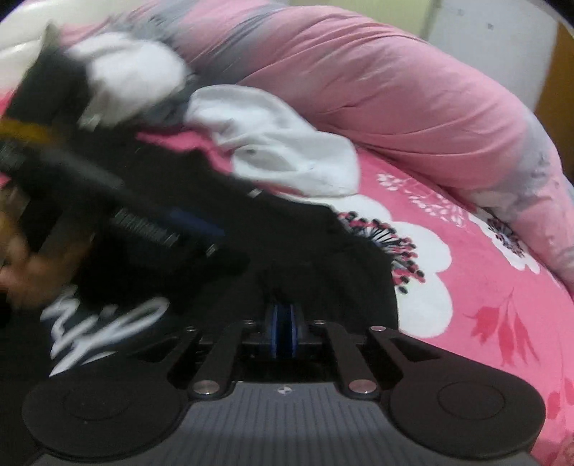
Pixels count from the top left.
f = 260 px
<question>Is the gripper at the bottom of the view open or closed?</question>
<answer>It looks closed.</answer>
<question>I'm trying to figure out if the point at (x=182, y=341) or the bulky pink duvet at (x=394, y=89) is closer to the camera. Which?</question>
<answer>the point at (x=182, y=341)</answer>
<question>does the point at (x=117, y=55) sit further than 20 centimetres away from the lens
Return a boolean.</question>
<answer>true</answer>
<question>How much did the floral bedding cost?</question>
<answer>The photo can't show that.</answer>
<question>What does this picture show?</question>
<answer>A black gripper is over a dark garment on a pink floral bed, with crumpled white fabric and a bulky pink duvet behind it and a hand with a dark device at the left.</answer>
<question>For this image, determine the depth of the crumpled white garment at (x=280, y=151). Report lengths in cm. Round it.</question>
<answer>32 centimetres</answer>
